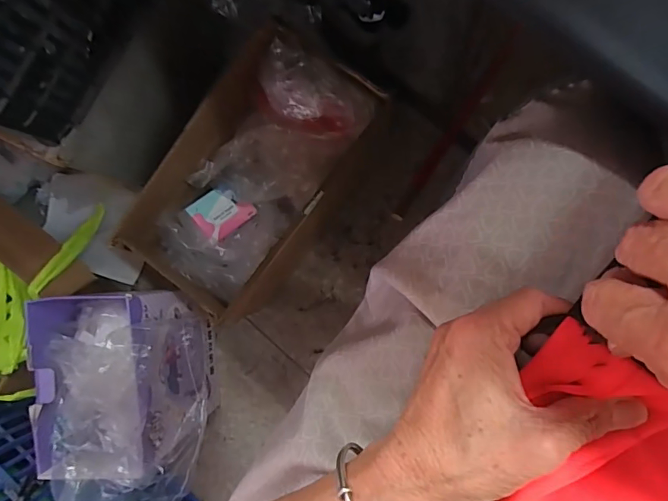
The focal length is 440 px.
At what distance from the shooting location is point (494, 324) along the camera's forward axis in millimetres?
217

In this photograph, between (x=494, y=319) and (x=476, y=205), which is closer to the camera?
(x=494, y=319)

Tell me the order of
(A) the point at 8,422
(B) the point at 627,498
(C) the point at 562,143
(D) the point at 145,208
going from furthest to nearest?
(A) the point at 8,422, (D) the point at 145,208, (C) the point at 562,143, (B) the point at 627,498

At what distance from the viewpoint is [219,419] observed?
101.9cm

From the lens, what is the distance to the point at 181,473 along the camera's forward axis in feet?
2.368

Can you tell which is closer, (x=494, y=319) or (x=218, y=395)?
(x=494, y=319)

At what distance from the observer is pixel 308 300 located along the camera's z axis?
1.008 meters

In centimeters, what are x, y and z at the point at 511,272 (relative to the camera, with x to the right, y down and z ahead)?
(11.7, 1.5, 29.1)

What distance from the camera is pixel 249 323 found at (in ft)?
3.278

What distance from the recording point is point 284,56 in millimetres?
689

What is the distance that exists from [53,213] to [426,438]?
3.637ft

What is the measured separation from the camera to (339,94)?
69.2 centimetres

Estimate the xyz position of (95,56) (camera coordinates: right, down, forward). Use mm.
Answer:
(-320, -261, 595)

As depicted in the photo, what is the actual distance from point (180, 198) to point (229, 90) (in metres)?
0.215

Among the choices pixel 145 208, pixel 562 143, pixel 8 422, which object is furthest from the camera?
pixel 8 422

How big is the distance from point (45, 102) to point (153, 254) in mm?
278

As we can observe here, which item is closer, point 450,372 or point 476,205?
point 450,372

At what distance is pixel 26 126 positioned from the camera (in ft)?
1.803

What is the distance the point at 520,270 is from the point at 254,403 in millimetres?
891

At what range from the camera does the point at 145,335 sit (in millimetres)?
721

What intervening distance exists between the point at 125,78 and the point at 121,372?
445 mm

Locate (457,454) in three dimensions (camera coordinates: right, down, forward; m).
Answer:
(0.056, 0.093, 0.201)

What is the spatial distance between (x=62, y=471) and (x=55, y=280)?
1.094ft
